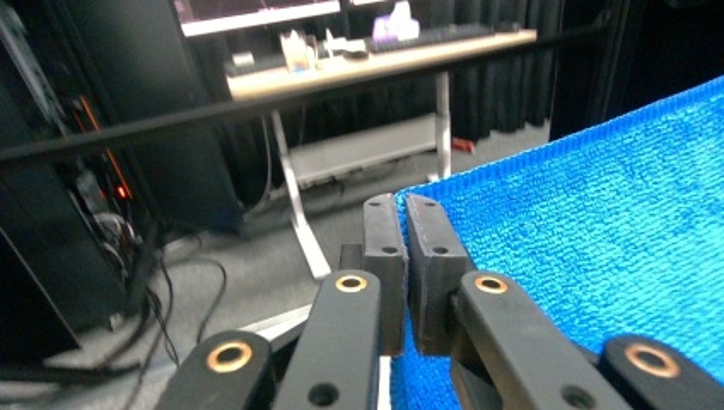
Looking at the spot at pixel column 190, row 159 and the blue cloth at column 600, row 240, the one further back is the spot at pixel column 190, row 159.
Looking at the spot at pixel column 98, row 173 and the spot at pixel column 185, row 70, the one further back is the spot at pixel column 98, row 173.
Looking at the spot at pixel column 123, row 17 and the spot at pixel column 330, row 224, the one further back is the spot at pixel column 330, row 224.
Looking at the spot at pixel column 82, row 166 and the spot at pixel column 318, row 76, the one further back is the spot at pixel column 82, row 166.
